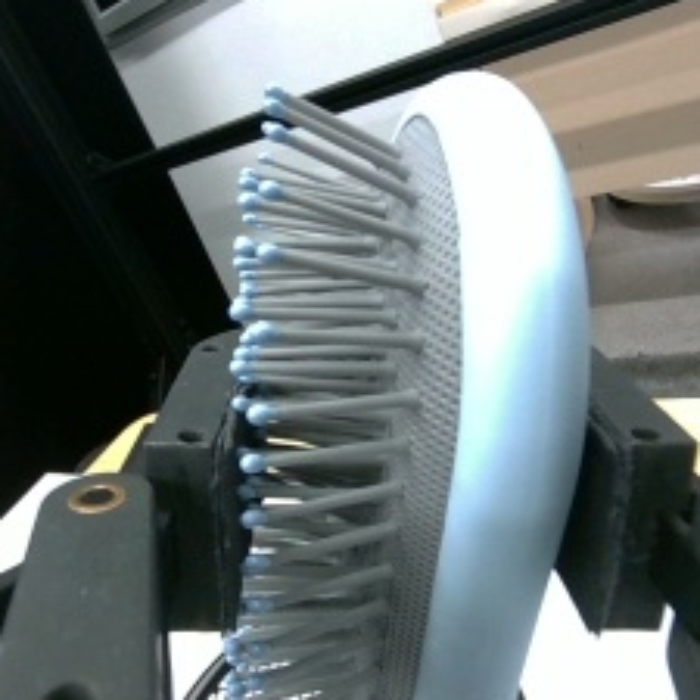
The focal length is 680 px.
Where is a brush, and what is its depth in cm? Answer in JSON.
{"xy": [409, 365], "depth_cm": 8.3}
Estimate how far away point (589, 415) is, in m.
0.087
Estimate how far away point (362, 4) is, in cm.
120.3
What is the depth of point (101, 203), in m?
1.384
